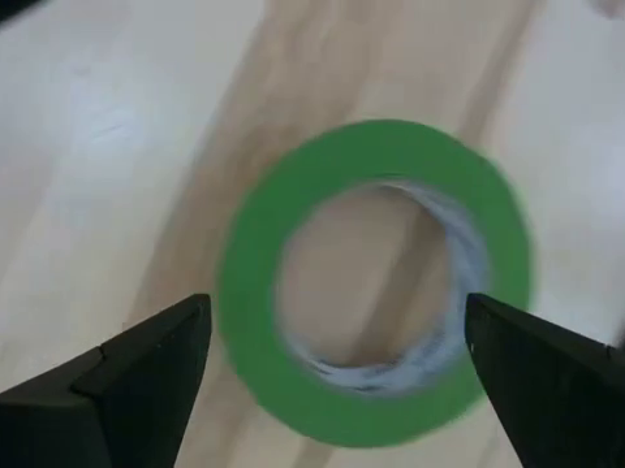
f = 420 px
Camera-to-flat green open-centred tape roll at pixel column 376, row 278 range?
A. 6.3 cm
B. 12.4 cm
C. 17.5 cm
D. 8.9 cm
C. 17.5 cm
Camera-to-point at column 386, row 302 range?
A. 9.8 cm
B. 17.7 cm
B. 17.7 cm
Camera-to-point at column 367, row 159 range?
A. 23.4 cm
B. 16.2 cm
B. 16.2 cm
Camera-to-point at column 369, row 61 range?
A. 53.0 cm
B. 9.7 cm
C. 30.0 cm
D. 17.0 cm
D. 17.0 cm
Camera-to-point at column 9, row 281 range?
A. 15.4 cm
B. 73.9 cm
C. 33.7 cm
D. 7.0 cm
A. 15.4 cm
Camera-to-point at column 205, row 44 range?
A. 11.1 cm
B. 15.7 cm
B. 15.7 cm
